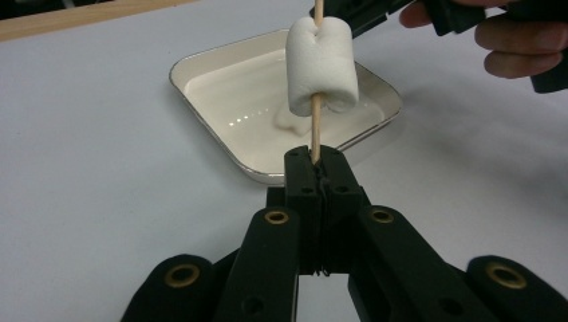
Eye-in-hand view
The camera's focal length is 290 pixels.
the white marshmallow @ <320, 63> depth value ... 11.5 cm
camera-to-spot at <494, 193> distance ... 20.5 cm
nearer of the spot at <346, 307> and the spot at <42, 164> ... the spot at <346, 307>
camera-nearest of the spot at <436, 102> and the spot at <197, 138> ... the spot at <197, 138>
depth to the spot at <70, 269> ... 15.2 cm
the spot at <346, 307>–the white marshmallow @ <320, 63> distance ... 12.1 cm
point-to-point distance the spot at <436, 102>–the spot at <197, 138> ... 21.4 cm
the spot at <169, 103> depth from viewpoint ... 23.9 cm
